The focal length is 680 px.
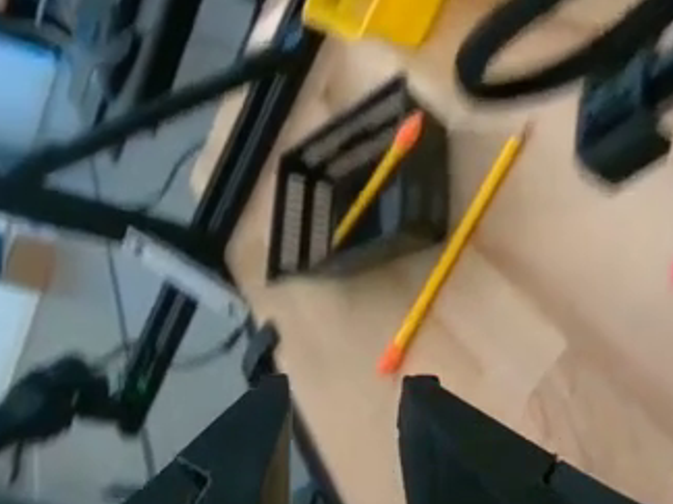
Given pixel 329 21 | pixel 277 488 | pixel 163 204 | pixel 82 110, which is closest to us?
pixel 277 488

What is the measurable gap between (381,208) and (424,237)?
7.5 centimetres

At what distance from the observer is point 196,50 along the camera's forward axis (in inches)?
40.25

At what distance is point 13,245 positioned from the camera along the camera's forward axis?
5365 millimetres

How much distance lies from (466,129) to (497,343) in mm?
150

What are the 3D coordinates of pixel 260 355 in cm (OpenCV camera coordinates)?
(-6.8, 9.3, 59.8)

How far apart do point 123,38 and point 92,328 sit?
3541mm

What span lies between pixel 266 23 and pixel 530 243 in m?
0.507

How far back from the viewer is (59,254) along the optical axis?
5.423m

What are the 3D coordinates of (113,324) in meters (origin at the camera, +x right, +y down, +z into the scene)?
(-1.320, 0.429, 3.894)

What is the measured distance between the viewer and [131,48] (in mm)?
1010

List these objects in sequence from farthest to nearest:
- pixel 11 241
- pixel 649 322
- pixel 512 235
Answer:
pixel 11 241 > pixel 512 235 > pixel 649 322

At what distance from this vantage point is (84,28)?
127.4 centimetres

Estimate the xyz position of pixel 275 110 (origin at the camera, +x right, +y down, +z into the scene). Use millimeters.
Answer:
(-62, -141, 683)

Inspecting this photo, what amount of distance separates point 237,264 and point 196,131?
0.253 meters

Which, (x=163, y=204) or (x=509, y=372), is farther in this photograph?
(x=163, y=204)

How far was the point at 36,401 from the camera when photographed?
75.8cm

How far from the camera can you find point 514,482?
0.231 ft

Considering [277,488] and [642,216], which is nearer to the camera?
[277,488]

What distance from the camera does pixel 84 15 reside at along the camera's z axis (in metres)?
1.297

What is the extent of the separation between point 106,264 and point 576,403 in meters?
4.298

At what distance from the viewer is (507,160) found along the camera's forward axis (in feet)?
1.364

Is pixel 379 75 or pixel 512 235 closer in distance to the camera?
pixel 512 235
